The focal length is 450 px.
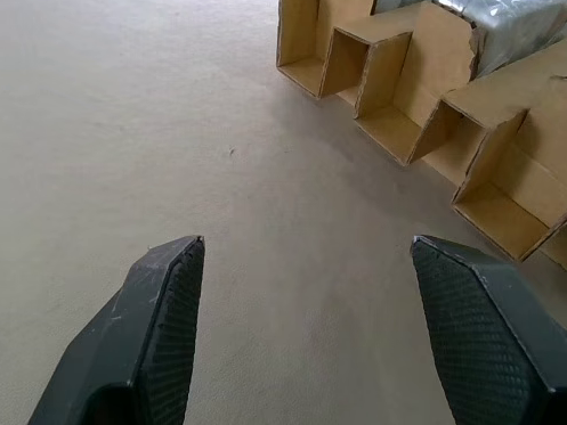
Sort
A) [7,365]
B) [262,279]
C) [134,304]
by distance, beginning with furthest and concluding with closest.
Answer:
[262,279] → [7,365] → [134,304]

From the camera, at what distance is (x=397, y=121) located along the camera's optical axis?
0.169 m

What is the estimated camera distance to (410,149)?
158mm

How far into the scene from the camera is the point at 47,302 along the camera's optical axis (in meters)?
0.118

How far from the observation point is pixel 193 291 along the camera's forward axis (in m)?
0.091

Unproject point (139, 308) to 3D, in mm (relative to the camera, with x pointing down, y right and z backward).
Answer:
(15, -22, -69)

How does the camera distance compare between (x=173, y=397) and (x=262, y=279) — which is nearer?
(x=173, y=397)

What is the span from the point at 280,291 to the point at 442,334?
0.171 feet

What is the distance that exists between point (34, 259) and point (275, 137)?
95 mm

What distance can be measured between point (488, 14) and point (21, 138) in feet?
0.528

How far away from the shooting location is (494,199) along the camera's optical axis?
0.493 feet

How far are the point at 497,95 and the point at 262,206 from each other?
0.267 ft

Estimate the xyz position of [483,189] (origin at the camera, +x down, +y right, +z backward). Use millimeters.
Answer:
(-8, 67, -153)

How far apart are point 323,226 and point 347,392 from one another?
5.5cm

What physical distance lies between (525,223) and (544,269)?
0.054 feet

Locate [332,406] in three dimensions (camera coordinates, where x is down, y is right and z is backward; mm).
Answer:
(46, 12, -107)

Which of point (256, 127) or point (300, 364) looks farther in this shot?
point (256, 127)

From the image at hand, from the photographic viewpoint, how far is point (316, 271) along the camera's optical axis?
0.135 metres

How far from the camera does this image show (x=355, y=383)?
0.365ft

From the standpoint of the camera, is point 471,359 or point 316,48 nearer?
point 471,359

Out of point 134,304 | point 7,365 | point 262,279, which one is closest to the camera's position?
point 134,304

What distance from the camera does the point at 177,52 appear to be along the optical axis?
0.207 meters

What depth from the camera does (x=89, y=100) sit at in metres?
0.177
